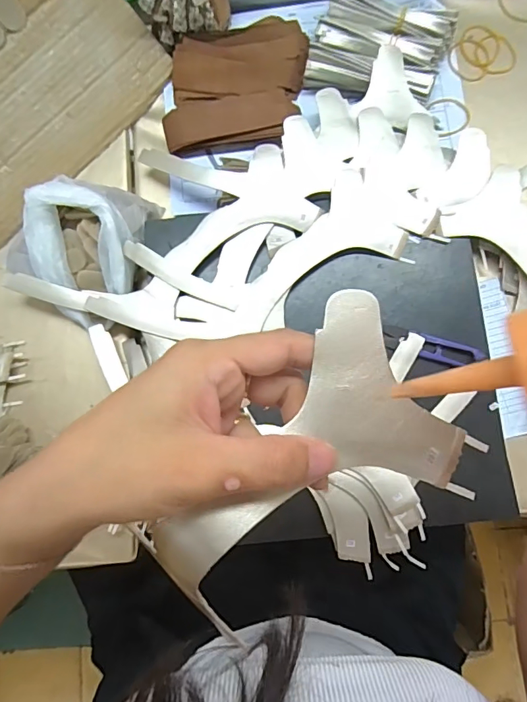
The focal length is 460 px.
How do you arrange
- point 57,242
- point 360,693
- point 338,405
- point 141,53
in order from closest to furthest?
point 338,405 → point 360,693 → point 57,242 → point 141,53

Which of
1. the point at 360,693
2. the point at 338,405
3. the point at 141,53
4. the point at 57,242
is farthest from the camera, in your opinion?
the point at 141,53

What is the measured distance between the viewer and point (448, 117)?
46.2 cm

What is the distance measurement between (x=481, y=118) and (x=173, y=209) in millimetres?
321

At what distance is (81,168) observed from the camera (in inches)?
18.53

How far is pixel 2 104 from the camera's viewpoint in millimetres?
439

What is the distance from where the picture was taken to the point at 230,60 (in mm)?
455

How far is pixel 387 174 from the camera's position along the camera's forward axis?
0.427 metres

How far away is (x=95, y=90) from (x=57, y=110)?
0.044 metres

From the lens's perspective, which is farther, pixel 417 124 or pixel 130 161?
pixel 130 161

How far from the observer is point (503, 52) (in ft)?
1.537

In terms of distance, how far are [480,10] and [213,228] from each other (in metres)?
0.365

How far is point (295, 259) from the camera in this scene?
42.4 centimetres

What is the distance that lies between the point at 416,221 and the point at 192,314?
223mm

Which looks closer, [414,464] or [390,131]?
[414,464]

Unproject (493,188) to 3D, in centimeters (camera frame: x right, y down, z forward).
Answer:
(21.0, -14.9, 41.9)

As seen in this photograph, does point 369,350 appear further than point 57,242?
No

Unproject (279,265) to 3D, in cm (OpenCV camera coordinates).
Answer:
(1.5, -7.9, 42.4)

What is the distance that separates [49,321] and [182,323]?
0.137 m

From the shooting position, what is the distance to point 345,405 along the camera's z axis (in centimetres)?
19.4

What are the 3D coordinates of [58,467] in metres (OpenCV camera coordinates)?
(-0.075, 0.043, 0.168)

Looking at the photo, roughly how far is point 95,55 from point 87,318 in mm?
266

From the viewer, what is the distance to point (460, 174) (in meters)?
0.421
